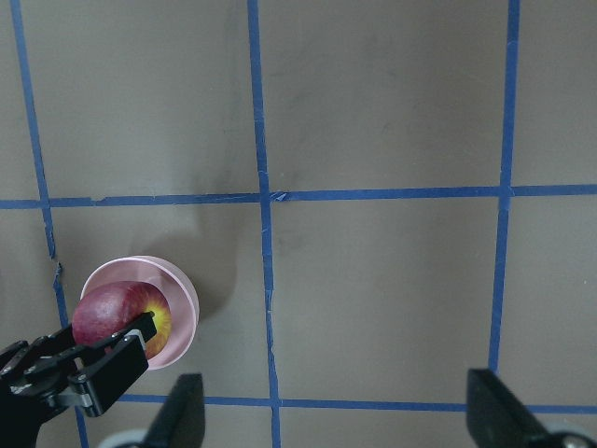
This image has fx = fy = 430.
left or right of the jaws: the small deep pink bowl seen at (156, 271)
Answer in a sentence.
=> With the gripper as reference, the small deep pink bowl seen at (156, 271) sits to the left.
Give the lateral move that would center the gripper on the dark red apple seen at (113, 305). Give it in centimetres. A rough figure will do. Answer in a sentence.
=> I need to move sideways to line up with the dark red apple seen at (113, 305), and the move is 18 centimetres to the left.
Compute the distance along the gripper's forward axis from the finger tips to the dark red apple seen at (113, 305). Give it in centimetres. A rough figure will do. Answer in a sentence.
=> The axial distance from the jaws to the dark red apple seen at (113, 305) is 21 centimetres.
